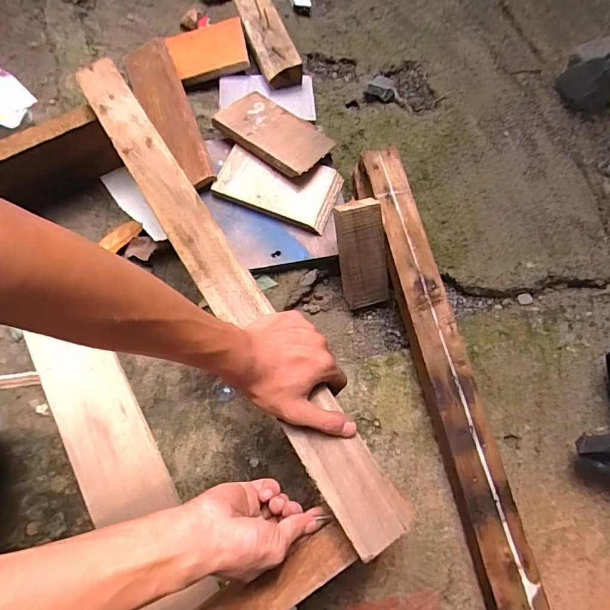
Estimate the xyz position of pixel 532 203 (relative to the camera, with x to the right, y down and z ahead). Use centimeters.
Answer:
(39.0, -17.4, 76.9)

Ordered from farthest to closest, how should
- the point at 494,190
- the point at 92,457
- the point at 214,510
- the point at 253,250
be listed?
the point at 494,190 → the point at 253,250 → the point at 92,457 → the point at 214,510

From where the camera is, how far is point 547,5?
0.956 m

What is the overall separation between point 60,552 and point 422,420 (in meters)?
0.452

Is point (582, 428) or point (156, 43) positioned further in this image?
point (156, 43)

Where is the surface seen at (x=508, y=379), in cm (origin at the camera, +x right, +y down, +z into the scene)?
(29.1, 10.6, 64.0)

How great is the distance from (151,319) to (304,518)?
24.5 cm

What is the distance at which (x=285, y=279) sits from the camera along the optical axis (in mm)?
702

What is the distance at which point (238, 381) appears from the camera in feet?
1.332

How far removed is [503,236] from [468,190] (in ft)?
0.322

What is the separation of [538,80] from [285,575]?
3.117 feet

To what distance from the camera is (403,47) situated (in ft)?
2.961

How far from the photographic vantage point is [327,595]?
0.539 meters

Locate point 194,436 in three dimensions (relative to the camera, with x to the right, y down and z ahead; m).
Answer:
(-0.150, 0.178, 0.609)

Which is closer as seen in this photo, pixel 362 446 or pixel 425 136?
pixel 362 446

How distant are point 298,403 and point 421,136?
594 mm

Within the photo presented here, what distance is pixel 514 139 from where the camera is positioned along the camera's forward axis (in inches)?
32.29

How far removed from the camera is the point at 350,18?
939 mm

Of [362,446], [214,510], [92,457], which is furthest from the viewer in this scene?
[92,457]

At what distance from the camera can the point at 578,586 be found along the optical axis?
1.772ft

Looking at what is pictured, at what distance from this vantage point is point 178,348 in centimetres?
33.5

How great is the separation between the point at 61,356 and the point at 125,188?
29.3 centimetres
